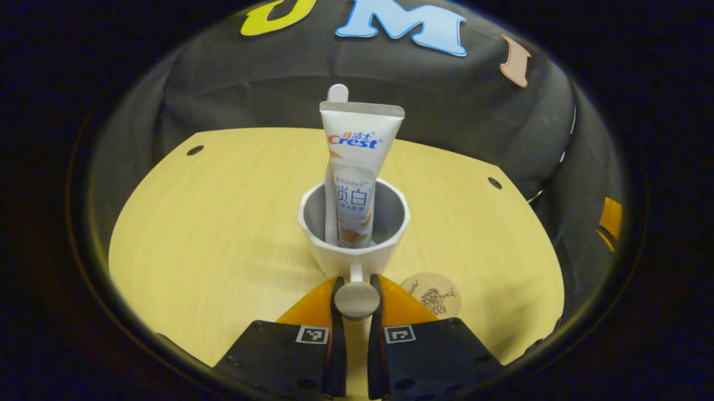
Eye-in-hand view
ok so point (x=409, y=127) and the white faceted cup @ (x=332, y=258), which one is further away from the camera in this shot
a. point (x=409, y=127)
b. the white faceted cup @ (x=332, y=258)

a.

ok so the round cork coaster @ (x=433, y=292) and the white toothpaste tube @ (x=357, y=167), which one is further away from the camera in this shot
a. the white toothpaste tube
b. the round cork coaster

b.

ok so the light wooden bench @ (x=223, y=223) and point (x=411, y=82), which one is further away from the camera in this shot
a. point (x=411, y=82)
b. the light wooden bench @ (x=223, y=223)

a.

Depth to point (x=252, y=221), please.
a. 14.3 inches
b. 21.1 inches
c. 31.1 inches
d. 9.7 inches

d.

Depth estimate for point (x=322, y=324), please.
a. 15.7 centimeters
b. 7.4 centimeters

b.

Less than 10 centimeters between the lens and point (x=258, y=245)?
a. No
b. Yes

a.

